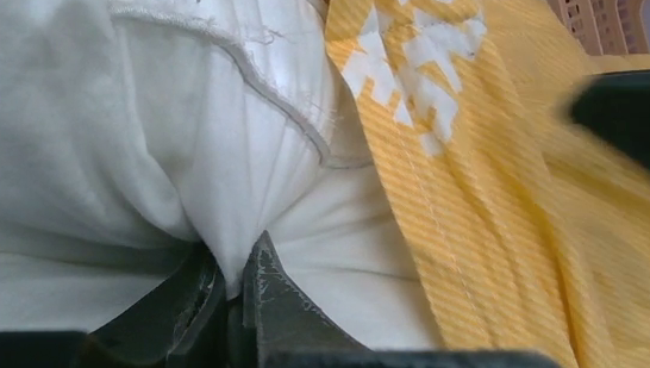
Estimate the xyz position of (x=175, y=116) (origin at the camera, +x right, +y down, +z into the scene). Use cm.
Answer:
(-3.1, -1.4, 10.4)

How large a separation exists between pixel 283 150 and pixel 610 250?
138mm

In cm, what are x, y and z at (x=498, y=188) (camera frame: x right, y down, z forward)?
(5.0, 0.1, 15.7)

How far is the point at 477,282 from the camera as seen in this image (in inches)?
5.72

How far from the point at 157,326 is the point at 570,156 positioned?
178mm

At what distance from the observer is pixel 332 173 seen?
14.7cm

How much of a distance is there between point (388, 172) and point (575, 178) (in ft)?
0.341

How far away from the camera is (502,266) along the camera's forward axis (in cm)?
15.2

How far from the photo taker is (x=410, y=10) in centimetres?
14.9

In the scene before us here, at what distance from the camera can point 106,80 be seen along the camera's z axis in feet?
0.319

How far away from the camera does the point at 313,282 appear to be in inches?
5.60

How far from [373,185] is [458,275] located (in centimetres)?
3.4

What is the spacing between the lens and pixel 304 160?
131 mm

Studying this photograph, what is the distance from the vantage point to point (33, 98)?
99mm

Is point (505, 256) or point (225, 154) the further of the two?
point (505, 256)

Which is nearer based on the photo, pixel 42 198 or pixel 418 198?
pixel 42 198

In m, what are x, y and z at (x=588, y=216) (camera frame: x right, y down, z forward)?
(0.096, 0.011, 0.200)

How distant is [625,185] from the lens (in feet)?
0.692

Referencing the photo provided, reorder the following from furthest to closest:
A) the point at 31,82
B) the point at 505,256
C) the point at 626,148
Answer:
the point at 505,256
the point at 626,148
the point at 31,82

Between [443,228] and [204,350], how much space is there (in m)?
0.087

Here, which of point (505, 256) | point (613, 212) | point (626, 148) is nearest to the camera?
point (626, 148)

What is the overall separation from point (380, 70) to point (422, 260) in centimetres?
5.2
